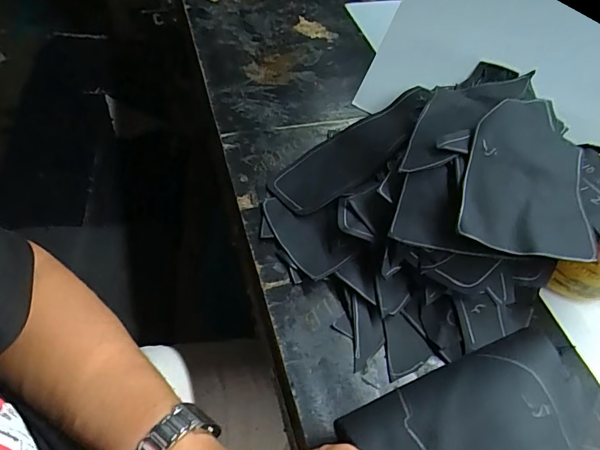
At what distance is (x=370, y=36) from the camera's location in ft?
2.109

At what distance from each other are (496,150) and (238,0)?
0.448 m

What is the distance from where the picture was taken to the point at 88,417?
0.826ft

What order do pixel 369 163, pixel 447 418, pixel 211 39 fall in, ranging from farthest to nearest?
1. pixel 211 39
2. pixel 369 163
3. pixel 447 418

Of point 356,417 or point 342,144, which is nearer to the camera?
point 356,417

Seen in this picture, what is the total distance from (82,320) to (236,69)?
344 mm

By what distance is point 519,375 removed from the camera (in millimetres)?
240

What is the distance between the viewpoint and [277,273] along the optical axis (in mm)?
350

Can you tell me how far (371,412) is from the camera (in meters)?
0.254

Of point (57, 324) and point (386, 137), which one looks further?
point (386, 137)

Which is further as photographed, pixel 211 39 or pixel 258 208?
pixel 211 39

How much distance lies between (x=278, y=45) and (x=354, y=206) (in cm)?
28.8

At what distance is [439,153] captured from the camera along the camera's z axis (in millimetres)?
312

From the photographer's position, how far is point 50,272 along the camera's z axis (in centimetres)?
29.7

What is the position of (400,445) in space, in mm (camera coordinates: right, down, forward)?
(55, 120, 232)

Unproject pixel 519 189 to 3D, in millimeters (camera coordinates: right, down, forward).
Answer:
(154, -25, 296)

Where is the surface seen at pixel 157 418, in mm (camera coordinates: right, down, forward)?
(-83, 112, 248)

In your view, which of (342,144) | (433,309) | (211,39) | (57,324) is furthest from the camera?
(211,39)

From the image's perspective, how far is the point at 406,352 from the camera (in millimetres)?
320

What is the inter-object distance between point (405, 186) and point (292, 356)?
0.152 meters

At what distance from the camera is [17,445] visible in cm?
19.8

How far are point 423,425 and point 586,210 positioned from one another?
0.619ft

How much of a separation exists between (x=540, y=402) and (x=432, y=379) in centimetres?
5.8
